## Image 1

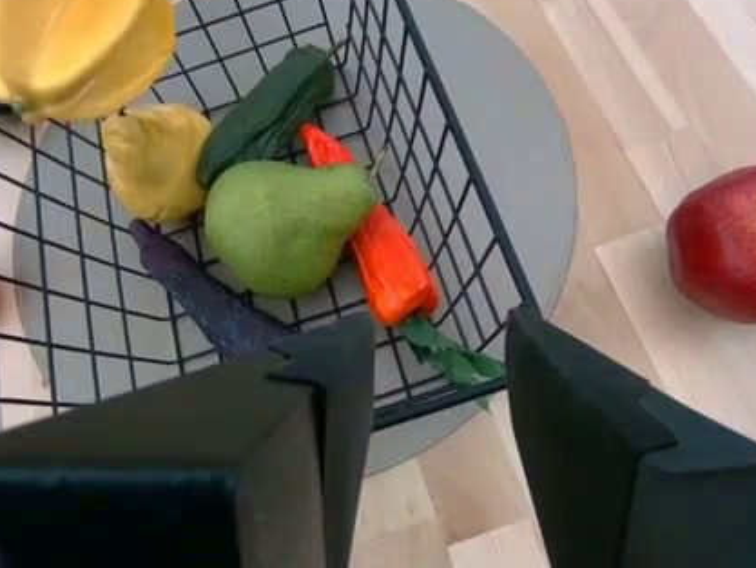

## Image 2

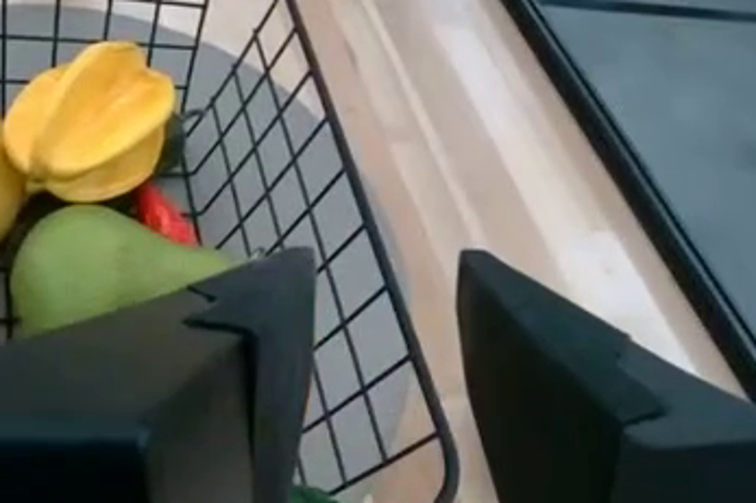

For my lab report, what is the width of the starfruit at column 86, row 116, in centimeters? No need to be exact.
9 cm
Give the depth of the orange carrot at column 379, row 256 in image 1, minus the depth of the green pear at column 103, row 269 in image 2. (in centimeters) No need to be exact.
4 cm
